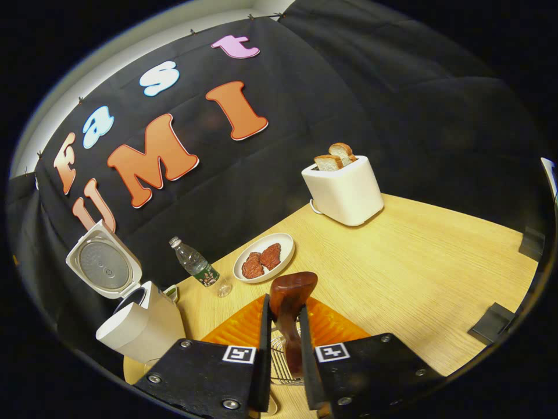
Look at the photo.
**Check which of the surface at [308, 256] and the surface at [349, 86] is farther from the camera. Reply in plain English.**
Farther: the surface at [349, 86]

**Check which of the wooden spoon at [289, 308] and the surface at [245, 137] is farther from the camera. Reply in plain English.**
Farther: the surface at [245, 137]

**Check which of the surface at [214, 123] and the surface at [221, 248] is farther from the camera. Reply in plain English.**
Farther: the surface at [221, 248]

